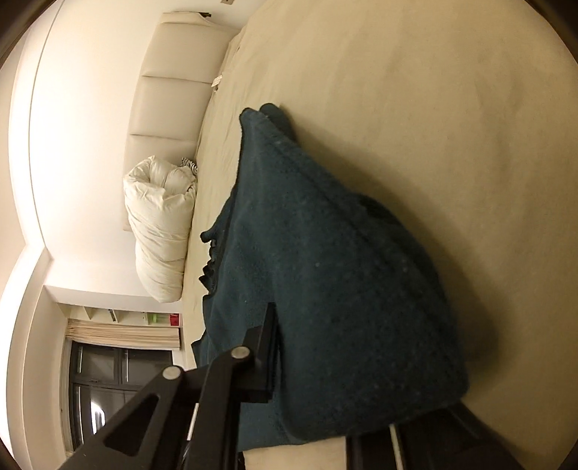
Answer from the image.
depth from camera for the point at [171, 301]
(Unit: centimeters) Approx. 145.6 cm
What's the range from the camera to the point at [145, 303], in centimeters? Approx. 211.1 cm
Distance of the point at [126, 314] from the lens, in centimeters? Approx. 224.7 cm
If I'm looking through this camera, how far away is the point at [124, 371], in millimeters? Approx. 1923 mm
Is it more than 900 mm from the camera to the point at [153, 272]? Yep
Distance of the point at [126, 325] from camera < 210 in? Yep
